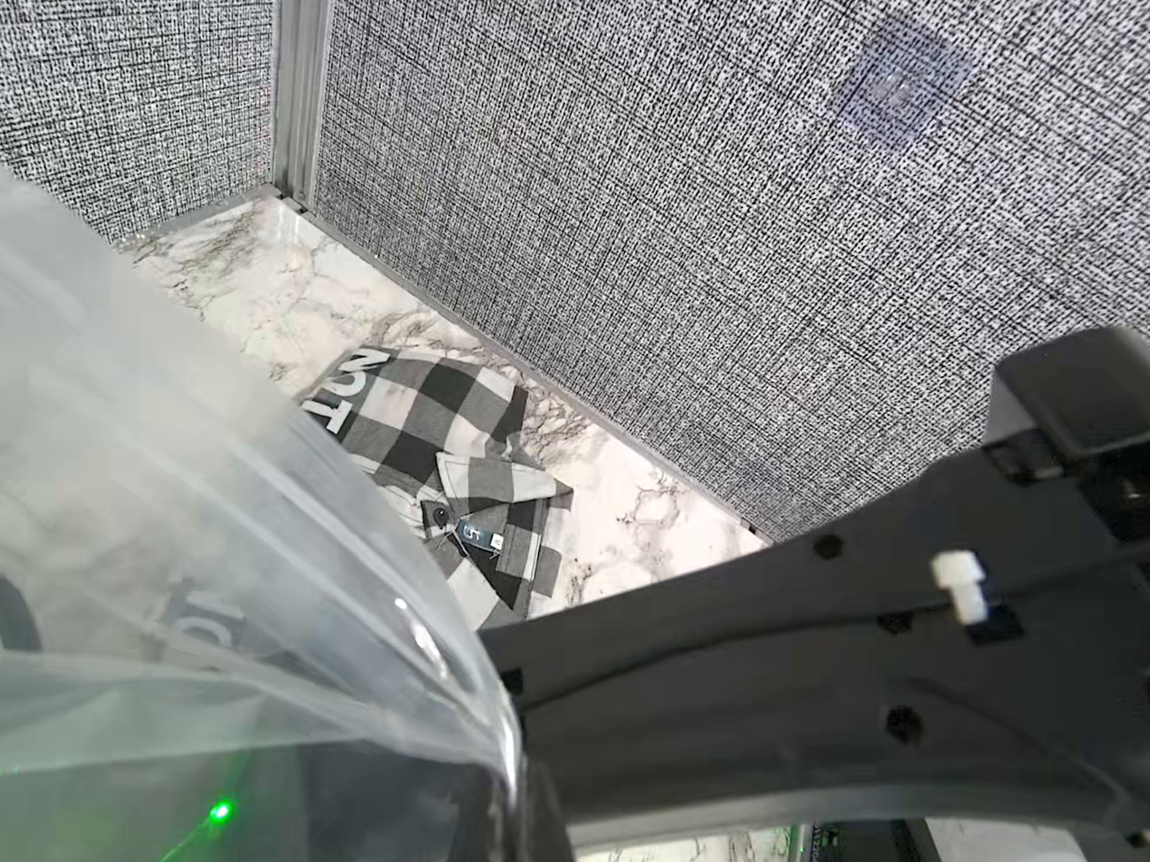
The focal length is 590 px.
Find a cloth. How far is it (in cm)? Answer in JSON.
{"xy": [423, 414], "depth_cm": 49.1}
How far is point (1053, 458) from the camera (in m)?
0.097
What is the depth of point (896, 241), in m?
0.472
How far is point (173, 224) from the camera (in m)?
0.554
